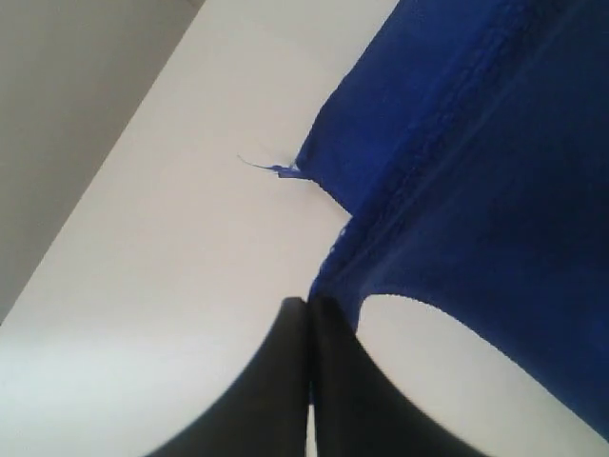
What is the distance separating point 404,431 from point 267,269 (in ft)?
1.03

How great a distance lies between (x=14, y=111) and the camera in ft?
1.49

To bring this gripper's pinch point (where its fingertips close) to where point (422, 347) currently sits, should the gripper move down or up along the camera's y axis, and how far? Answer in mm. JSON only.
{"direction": "down", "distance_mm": 58}

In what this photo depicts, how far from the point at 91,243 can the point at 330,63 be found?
30.6 cm

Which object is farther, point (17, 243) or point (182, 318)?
point (17, 243)

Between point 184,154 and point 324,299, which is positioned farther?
point 184,154

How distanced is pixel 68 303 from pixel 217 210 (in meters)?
0.21

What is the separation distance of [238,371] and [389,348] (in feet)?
0.41

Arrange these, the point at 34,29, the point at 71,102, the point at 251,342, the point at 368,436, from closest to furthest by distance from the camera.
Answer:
the point at 368,436 < the point at 251,342 < the point at 34,29 < the point at 71,102

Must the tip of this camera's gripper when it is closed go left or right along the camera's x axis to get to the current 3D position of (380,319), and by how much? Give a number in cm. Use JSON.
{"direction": "right", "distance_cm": 5.1}

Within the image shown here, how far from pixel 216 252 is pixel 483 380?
0.23 metres

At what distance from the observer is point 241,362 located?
0.37 meters

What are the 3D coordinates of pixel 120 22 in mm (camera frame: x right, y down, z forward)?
(-181, -184, 469)

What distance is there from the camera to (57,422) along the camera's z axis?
46.0 cm

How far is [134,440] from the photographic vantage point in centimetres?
40.7

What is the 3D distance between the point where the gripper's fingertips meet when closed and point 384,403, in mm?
48

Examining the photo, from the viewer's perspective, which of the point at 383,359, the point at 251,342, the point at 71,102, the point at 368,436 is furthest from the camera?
the point at 71,102

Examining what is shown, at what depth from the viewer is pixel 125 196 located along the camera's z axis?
47.8cm

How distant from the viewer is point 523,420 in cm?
26.6

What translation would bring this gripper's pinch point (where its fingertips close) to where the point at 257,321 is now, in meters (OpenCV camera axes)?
(-0.038, 0.058, 0.250)

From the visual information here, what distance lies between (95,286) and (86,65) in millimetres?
220

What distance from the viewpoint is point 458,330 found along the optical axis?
0.964ft

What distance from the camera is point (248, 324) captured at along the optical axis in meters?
0.37

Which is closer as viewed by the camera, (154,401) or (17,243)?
(154,401)

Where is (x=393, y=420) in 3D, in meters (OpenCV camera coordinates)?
(0.013, 0.030, 0.067)

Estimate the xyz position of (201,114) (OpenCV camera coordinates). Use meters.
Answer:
(-0.097, -0.088, 0.446)

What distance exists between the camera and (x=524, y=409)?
0.27 m
